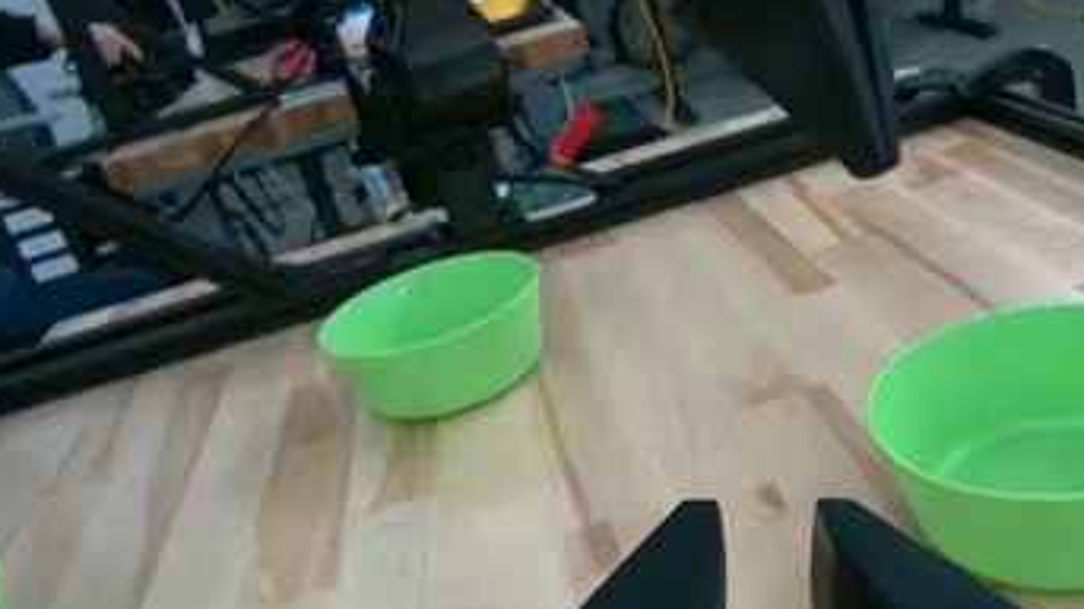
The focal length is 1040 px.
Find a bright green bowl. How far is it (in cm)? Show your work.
Location: (419, 356)
Endpoints: (338, 364), (541, 313)
Span in pixels = sqrt((541 - 338)^2 + (364 - 313)^2) = 209 px
Actual span ≈ 10.2 cm
Depth = focal length * actual span / span in pixels = 1040 * 10.2 / 209 = 50.8 cm
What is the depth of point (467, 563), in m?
0.406
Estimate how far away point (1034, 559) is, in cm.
30.7
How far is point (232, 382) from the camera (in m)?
0.634
